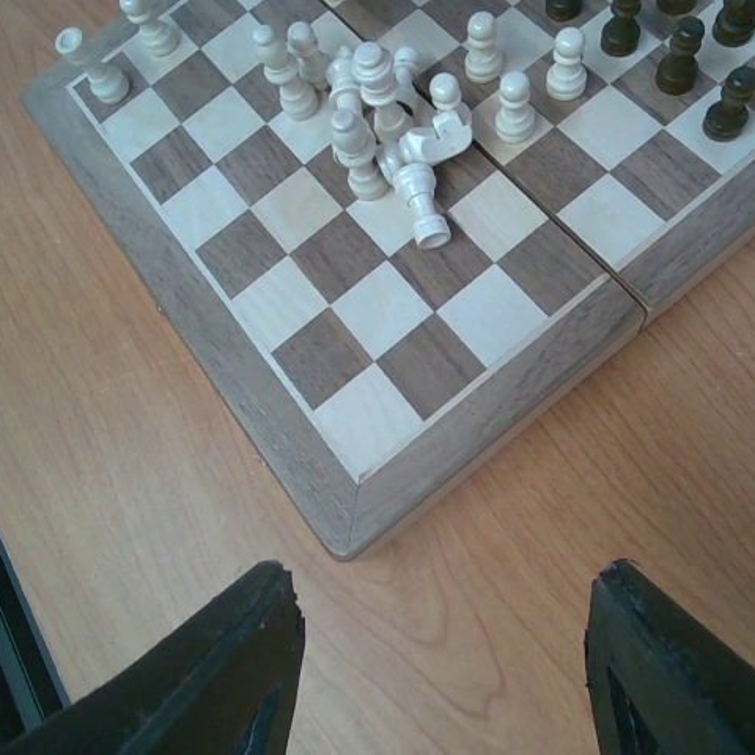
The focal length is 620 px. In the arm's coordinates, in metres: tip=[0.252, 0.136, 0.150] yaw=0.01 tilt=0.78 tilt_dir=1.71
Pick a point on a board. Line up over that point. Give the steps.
Board: pixel (376, 360)
Spot straight below the gripper: (492, 586)
Gap right in the picture ≈ -0.040 m
Gap up in the picture ≈ 0.080 m
Picture right, in the arm's axes = (cos(yaw), sin(yaw)) = (cos(0.01), sin(0.01)) = (1.000, 0.010)
Picture up, in the arm's axes = (-sin(yaw), cos(yaw)) = (-0.010, 1.000)
Move = gap right × picture right + gap up × picture up = -0.040 × (1.000, 0.010) + 0.080 × (-0.010, 1.000) = (-0.041, 0.080) m
New position = tip + move = (0.252, 0.136) + (-0.041, 0.080) = (0.211, 0.216) m
Distance to move = √((-0.041)² + 0.080²) = 0.090 m
Lined up to begin with (within 0.02 m)? 0.090 ≥ 0.02, so no
